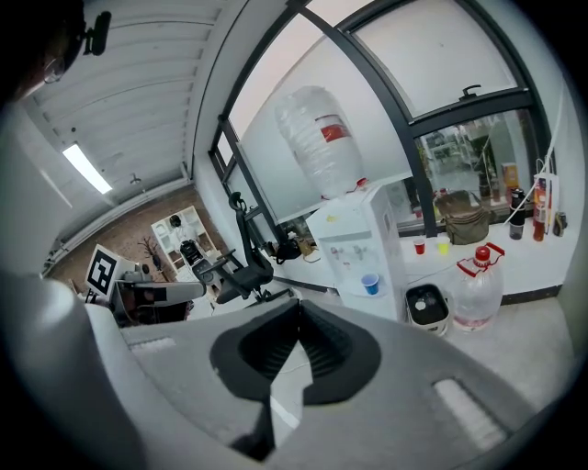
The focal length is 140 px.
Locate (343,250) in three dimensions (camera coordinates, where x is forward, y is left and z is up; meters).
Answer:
(0.570, -0.192, -0.075)

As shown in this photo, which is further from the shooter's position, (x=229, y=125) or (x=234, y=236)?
(x=234, y=236)

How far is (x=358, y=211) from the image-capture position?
425 millimetres

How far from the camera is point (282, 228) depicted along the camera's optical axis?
6.349 ft

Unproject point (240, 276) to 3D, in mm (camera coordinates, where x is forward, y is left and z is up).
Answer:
(1222, 543, -418)

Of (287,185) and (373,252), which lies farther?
(287,185)

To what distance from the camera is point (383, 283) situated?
18.88 inches

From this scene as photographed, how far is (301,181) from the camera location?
1.287 metres

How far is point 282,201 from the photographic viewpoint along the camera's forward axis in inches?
63.58

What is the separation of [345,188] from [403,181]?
592 mm

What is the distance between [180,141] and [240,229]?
231.1 centimetres

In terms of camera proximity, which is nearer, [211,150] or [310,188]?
[310,188]

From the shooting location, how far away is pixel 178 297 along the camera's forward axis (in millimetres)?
140

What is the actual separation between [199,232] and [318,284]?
9.012 ft

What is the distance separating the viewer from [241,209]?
1157 mm

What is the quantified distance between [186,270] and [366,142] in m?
3.280

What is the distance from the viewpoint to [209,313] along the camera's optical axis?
1842 millimetres
